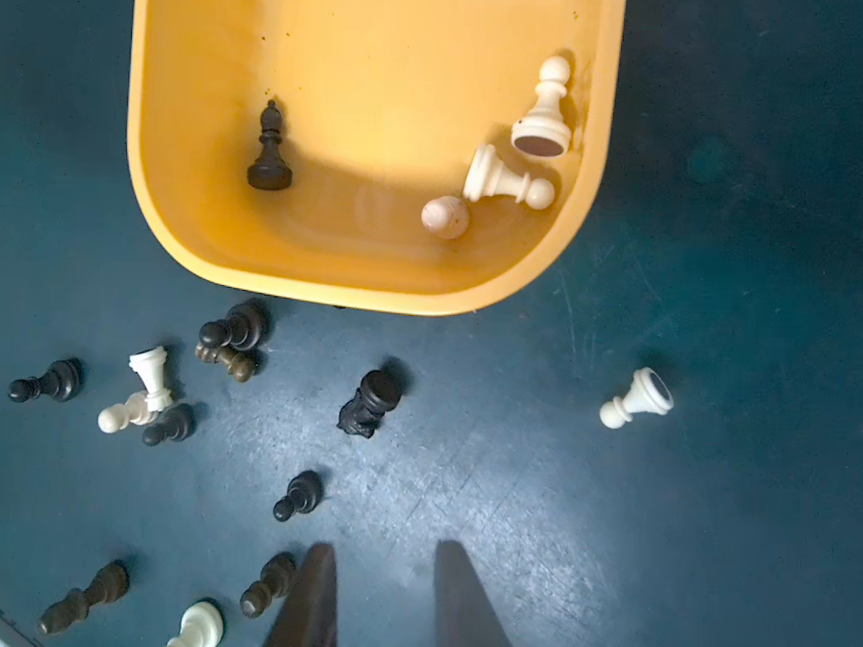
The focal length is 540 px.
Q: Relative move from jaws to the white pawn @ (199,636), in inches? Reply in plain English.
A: 3.2 in to the left, 6.9 in down and 3.9 in forward in the gripper frame.
